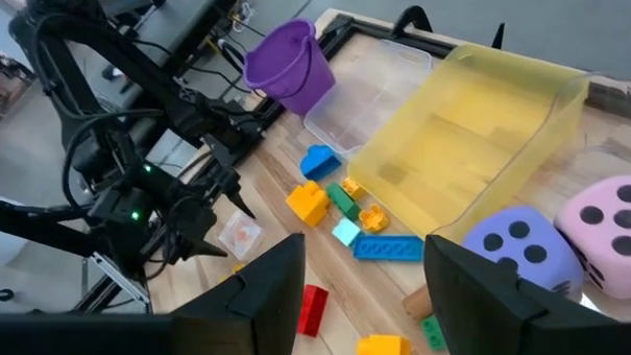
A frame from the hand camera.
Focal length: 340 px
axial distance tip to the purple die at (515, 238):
178 mm
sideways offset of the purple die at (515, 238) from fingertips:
Right 155 mm
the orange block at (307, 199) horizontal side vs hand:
Left
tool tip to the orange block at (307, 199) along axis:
416 mm
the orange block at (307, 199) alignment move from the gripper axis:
Left 56 mm and down 153 mm
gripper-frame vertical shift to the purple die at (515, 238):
Down 94 mm
